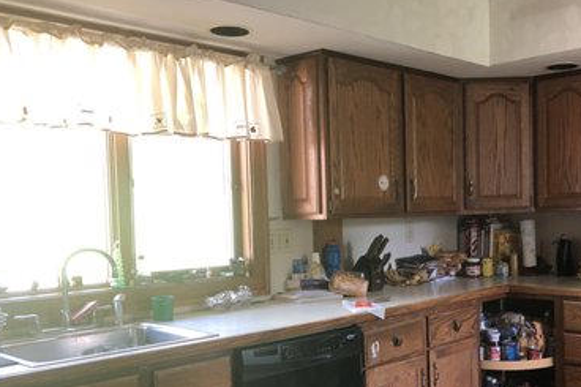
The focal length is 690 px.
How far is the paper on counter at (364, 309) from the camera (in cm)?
284.4
